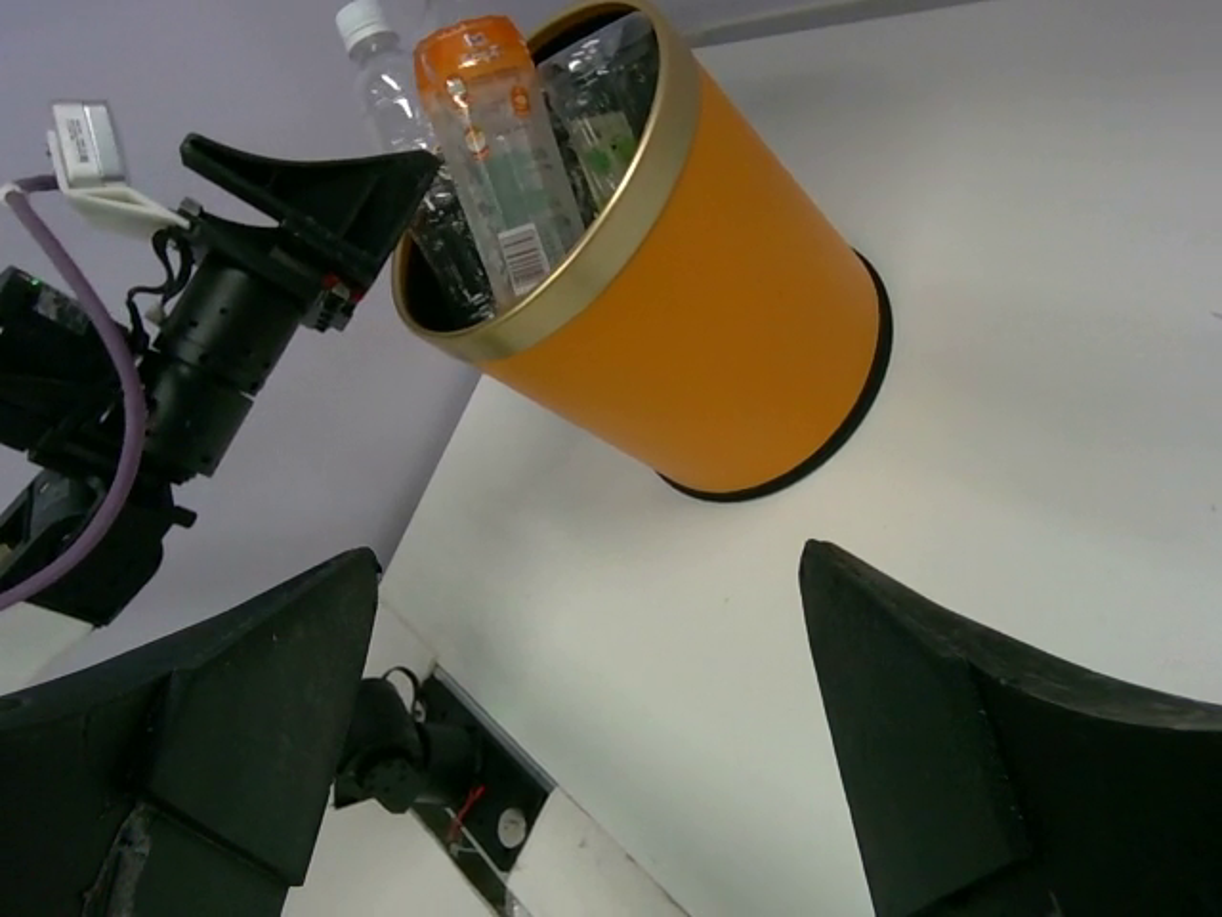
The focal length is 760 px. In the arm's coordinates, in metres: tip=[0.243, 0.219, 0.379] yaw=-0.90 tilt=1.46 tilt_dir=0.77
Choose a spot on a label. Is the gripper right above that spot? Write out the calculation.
Label: pixel (524, 253)
Spot straight below the gripper: (1051, 777)
Offset right in the image ≈ -0.127 m
Offset up in the image ≈ 0.244 m
Image right, in the arm's axes = (cos(yaw), sin(yaw)) = (cos(-0.90), sin(-0.90)) = (0.622, -0.783)
Image up, in the arm's axes = (-sin(yaw), cos(yaw)) = (0.783, 0.622)
Move = offset right × image right + offset up × image up = -0.127 × (0.622, -0.783) + 0.244 × (0.783, 0.622) = (0.112, 0.251) m
Goal = tip + move = (0.243, 0.219) + (0.112, 0.251) = (0.355, 0.470) m
Distance to move = √(0.112² + 0.251²) = 0.275 m
Lined up (within 0.02 m)? 0.275 ≥ 0.02, so no
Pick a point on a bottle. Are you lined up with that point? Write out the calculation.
Bottle: pixel (478, 77)
Spot straight below the gripper: (1051, 777)
Offset right in the image ≈ -0.104 m
Offset up in the image ≈ 0.308 m
Image right, in the arm's axes = (cos(yaw), sin(yaw)) = (cos(-0.90), sin(-0.90)) = (0.622, -0.783)
Image up, in the arm's axes = (-sin(yaw), cos(yaw)) = (0.783, 0.622)
Move = offset right × image right + offset up × image up = -0.104 × (0.622, -0.783) + 0.308 × (0.783, 0.622) = (0.176, 0.273) m
Goal = tip + move = (0.243, 0.219) + (0.176, 0.273) = (0.419, 0.492) m
Distance to move = √(0.176² + 0.273²) = 0.325 m
Lined up (within 0.02 m)? 0.325 ≥ 0.02, so no
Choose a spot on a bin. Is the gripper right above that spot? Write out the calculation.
Bin: pixel (711, 329)
Spot straight below the gripper: (1051, 777)
Offset right in the image ≈ -0.071 m
Offset up in the image ≈ 0.220 m
Image right, in the arm's axes = (cos(yaw), sin(yaw)) = (cos(-0.90), sin(-0.90)) = (0.622, -0.783)
Image up, in the arm's axes = (-sin(yaw), cos(yaw)) = (0.783, 0.622)
Move = offset right × image right + offset up × image up = -0.071 × (0.622, -0.783) + 0.220 × (0.783, 0.622) = (0.128, 0.192) m
Goal = tip + move = (0.243, 0.219) + (0.128, 0.192) = (0.371, 0.411) m
Distance to move = √(0.128² + 0.192²) = 0.231 m
Lined up (within 0.02 m)? 0.231 ≥ 0.02, so no
